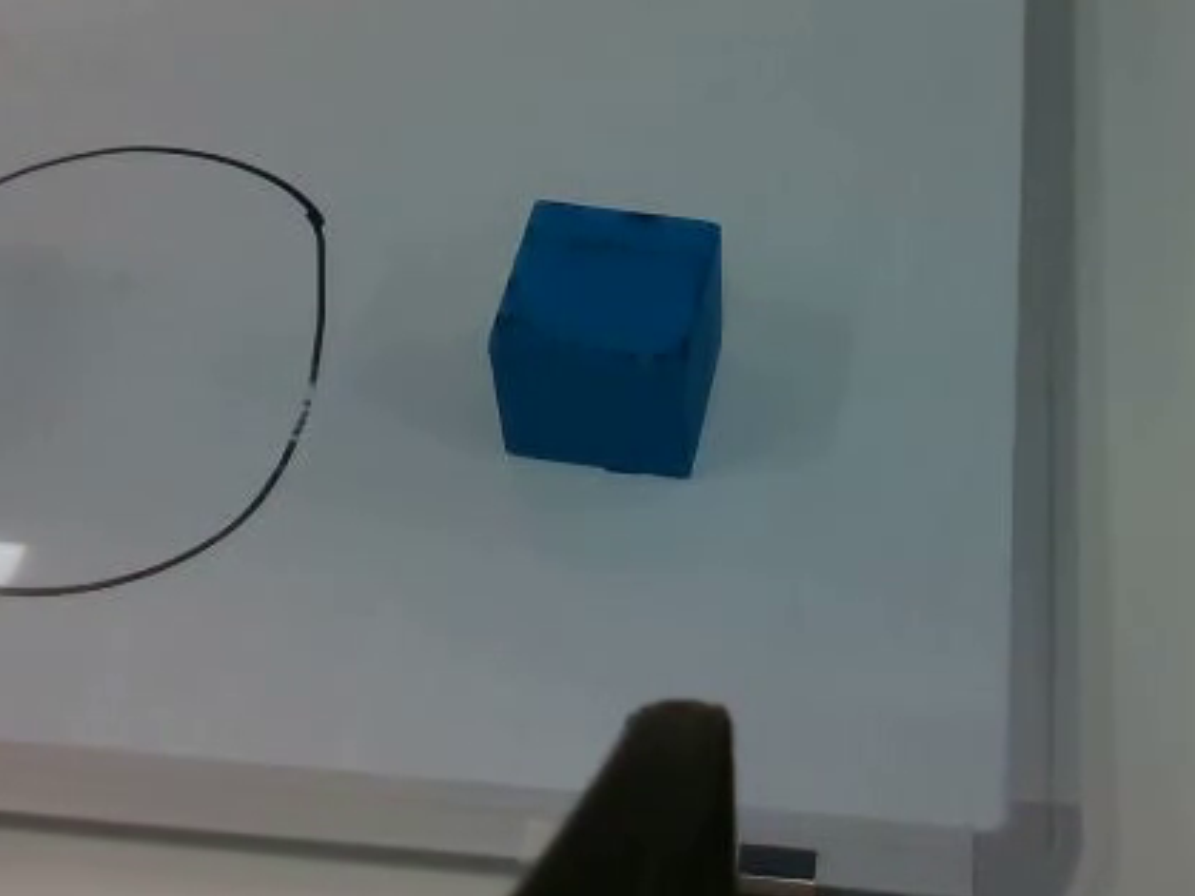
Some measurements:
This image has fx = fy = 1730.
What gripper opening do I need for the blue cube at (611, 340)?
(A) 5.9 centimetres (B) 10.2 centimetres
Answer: A
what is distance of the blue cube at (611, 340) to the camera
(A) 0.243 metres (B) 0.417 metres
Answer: B
